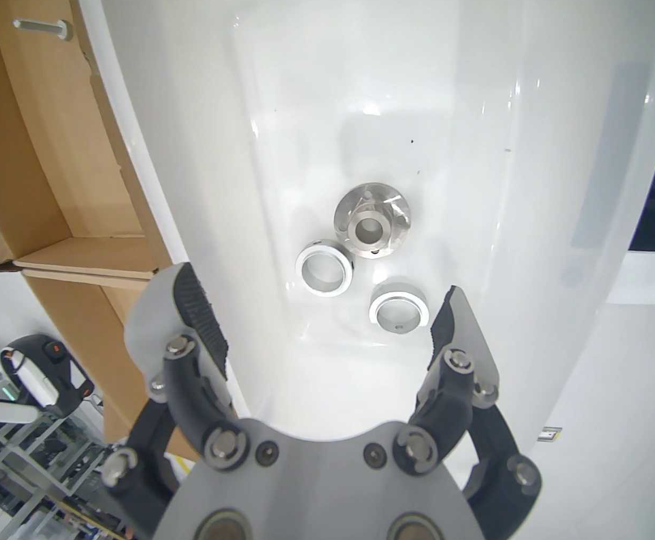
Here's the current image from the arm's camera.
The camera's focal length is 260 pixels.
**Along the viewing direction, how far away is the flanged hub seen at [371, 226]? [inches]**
Around 6.9 inches.

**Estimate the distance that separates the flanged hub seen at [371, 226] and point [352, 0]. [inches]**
It comes to 5.2 inches.

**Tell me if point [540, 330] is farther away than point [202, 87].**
yes

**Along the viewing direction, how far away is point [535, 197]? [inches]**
Point [535, 197] sits about 6.4 inches away.

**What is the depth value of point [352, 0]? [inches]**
Close to 5.5 inches.

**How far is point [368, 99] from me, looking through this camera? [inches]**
Point [368, 99] sits about 6.3 inches away.

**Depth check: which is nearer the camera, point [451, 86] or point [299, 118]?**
Point [451, 86] is closest.

